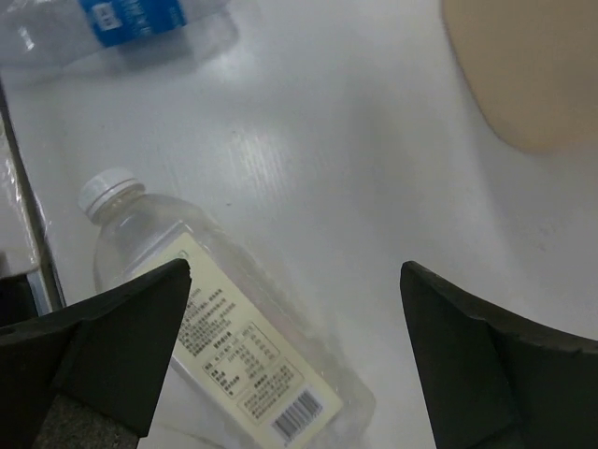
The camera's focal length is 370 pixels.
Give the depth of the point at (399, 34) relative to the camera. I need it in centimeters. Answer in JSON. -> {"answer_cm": 32.9}
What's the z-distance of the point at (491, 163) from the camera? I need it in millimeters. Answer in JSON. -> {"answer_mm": 331}
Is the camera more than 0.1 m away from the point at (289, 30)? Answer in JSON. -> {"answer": true}
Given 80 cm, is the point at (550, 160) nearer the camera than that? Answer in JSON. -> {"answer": true}
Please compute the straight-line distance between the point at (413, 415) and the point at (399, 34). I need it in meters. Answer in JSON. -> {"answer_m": 0.331}
